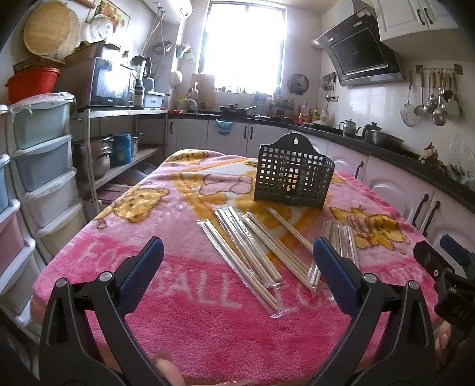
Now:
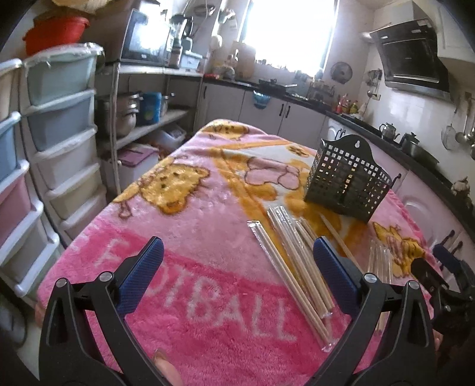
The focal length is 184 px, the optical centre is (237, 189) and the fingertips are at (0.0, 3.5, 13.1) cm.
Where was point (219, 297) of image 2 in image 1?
[170, 274]
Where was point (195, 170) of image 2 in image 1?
[157, 191]
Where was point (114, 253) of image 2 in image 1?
[93, 251]
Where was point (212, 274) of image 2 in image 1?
[165, 258]
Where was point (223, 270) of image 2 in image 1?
[175, 255]
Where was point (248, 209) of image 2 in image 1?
[199, 212]
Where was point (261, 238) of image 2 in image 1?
[209, 231]
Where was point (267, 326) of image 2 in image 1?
[211, 295]
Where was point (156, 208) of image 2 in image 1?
[126, 220]
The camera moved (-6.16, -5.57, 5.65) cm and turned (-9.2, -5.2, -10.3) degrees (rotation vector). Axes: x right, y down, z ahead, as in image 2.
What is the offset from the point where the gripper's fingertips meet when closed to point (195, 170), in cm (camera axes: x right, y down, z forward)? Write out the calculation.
In image 1: (157, 191)
Lens distortion: small
Corrected for the turn = (157, 191) rotated by (9.2, 5.2, 10.3) degrees = (178, 149)
Parallax in y = 149 - 170 = -21 px
Pixels from centre = 149 - 189 = -40 px
Depth = (focal length * move down - pixels from centre * move ahead) / parallax = (184 * (-5.57) - (-40) * 5.65) / (-21) = (-1024.88 - (-226)) / (-21) = -798.88 / (-21) = 38.0 cm
Right of the camera ≈ -8.8 cm
Down from the camera ≈ -3.9 cm
From the fingertips = (right, down, depth) - fingertips = (-8.8, -3.9, 38.0) - (0.0, 3.5, 13.1) = (-8.8, -7.4, 24.9) cm
Would closing now pinch that exact spot? no
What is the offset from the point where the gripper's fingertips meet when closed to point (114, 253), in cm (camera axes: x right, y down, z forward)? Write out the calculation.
In image 1: (93, 251)
Lens distortion: noticeable, but triangulation still works here
Corrected for the turn = (93, 251) rotated by (9.2, 5.2, 10.3) degrees = (116, 194)
Parallax in y = 194 - 253 = -59 px
Pixels from centre = 194 - 189 = 5 px
Depth = (focal length * move down - pixels from centre * move ahead) / parallax = (184 * (-5.57) - 5 * 5.65) / (-59) = (-1024.88 - 28.25) / (-59) = -1053.13 / (-59) = 17.8 cm
Right of the camera ≈ -15.1 cm
Down from the camera ≈ 7.9 cm
From the fingertips = (right, down, depth) - fingertips = (-15.1, 7.9, 17.8) - (0.0, 3.5, 13.1) = (-15.1, 4.4, 4.7) cm
Would closing now pinch that exact spot? no
